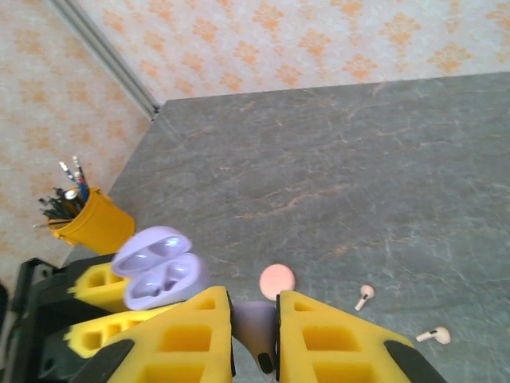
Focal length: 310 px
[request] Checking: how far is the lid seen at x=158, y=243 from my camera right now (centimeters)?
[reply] 17.6 cm.
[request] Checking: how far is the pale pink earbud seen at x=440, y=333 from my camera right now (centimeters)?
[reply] 32.7 cm.
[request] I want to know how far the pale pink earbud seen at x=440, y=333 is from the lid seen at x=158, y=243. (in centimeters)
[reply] 31.6 cm.
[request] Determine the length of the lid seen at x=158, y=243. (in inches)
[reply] 1.7 in.
